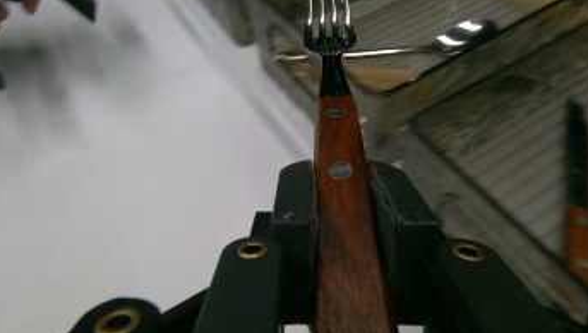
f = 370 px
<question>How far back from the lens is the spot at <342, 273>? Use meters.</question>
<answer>~0.073 m</answer>
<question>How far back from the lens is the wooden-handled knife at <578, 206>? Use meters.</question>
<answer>~0.219 m</answer>
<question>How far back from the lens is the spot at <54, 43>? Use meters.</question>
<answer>~0.379 m</answer>
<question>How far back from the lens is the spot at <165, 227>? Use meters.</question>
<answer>~0.241 m</answer>
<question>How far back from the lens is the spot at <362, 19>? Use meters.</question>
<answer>~0.352 m</answer>
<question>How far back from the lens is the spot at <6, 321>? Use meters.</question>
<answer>~0.215 m</answer>
